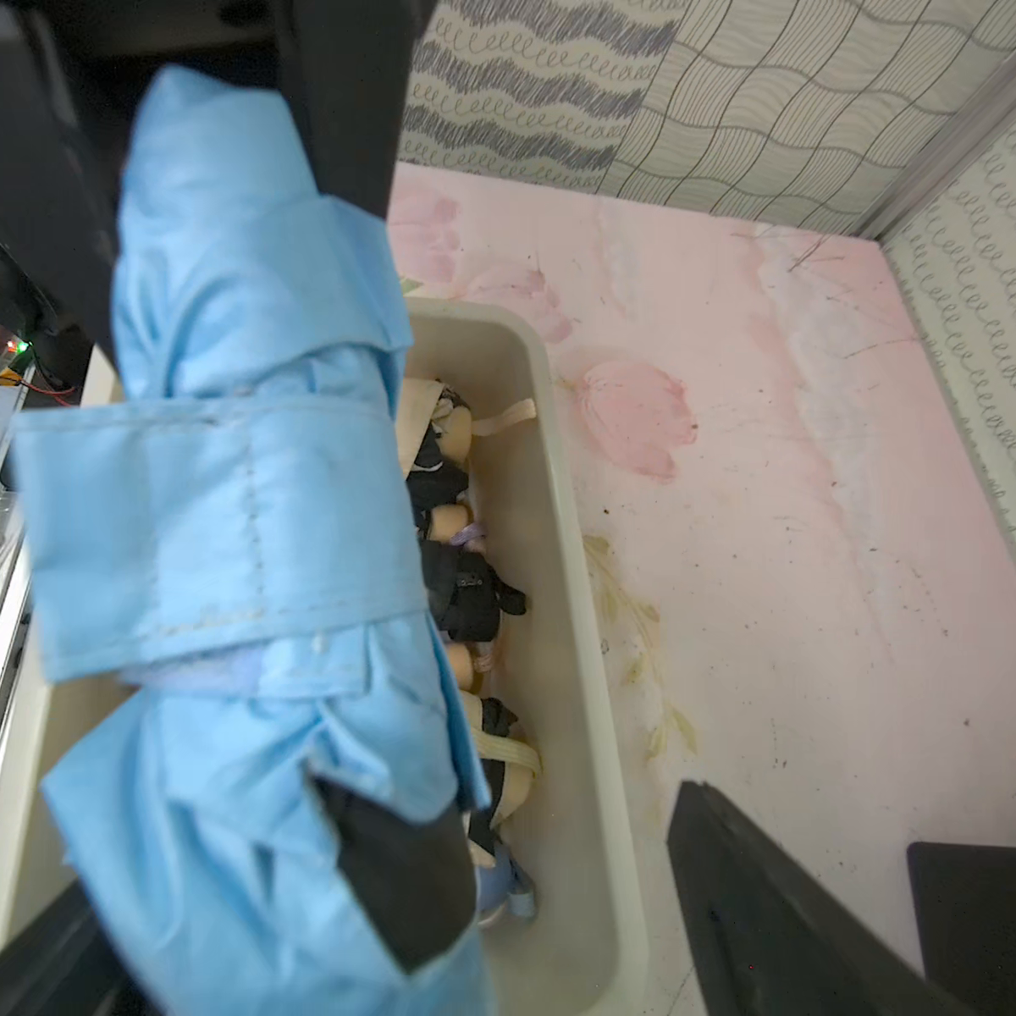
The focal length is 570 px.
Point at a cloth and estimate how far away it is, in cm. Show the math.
Position in the image: (225, 559)
Endpoints: (33, 566), (410, 533)
Size in the image = sqrt((410 - 33)^2 + (566 - 533)^2) = 378 px
True size ≈ 5.0 cm
Distance = focal length * true size / size in the image = 570 * 5.0 / 378 = 7.5 cm
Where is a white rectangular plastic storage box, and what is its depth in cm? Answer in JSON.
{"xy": [569, 961], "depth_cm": 21.0}
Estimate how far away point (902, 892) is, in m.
0.361
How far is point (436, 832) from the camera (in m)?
0.080
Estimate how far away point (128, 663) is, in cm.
7.3
